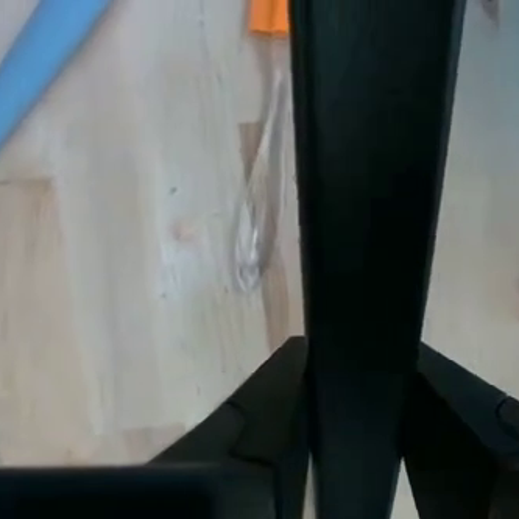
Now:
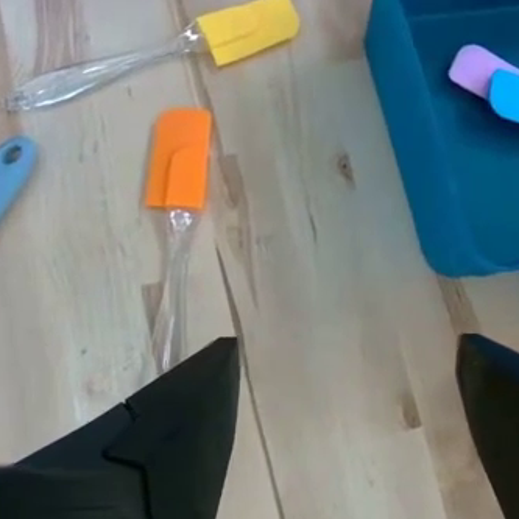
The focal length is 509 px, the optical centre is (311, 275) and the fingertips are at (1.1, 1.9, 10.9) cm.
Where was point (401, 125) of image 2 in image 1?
out of view
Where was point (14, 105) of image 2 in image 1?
out of view
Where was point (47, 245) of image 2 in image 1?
[138, 66]
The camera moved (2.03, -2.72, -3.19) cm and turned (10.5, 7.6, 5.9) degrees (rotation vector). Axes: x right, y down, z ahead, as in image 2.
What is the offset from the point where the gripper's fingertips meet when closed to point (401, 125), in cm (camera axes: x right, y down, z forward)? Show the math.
Same point in image 1: out of view, so can't triangulate
Depth by eye ≈ 28.3 cm
Right of the camera = (x - centre x) × depth / focal length = (401 - 311) × 28.3 / 509 = 5.0 cm
Down from the camera = (y - centre y) × depth / focal length = (125 - 275) × 28.3 / 509 = -8.3 cm
From the fingertips = (right, down, depth) - fingertips = (5.0, -8.3, 28.3) - (1.1, 1.9, 10.9) = (3.9, -10.2, 17.4) cm
Between the fingers? no
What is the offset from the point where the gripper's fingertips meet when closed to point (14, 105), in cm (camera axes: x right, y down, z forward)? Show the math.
Same point in image 1: out of view, so can't triangulate
Depth by eye ≈ 27.5 cm
Right of the camera ≈ -16.2 cm
Down from the camera ≈ -9.3 cm
From the fingertips = (right, down, depth) - fingertips = (-16.2, -9.3, 27.5) - (1.1, 1.9, 10.9) = (-17.3, -11.2, 16.6) cm
Between the fingers? no
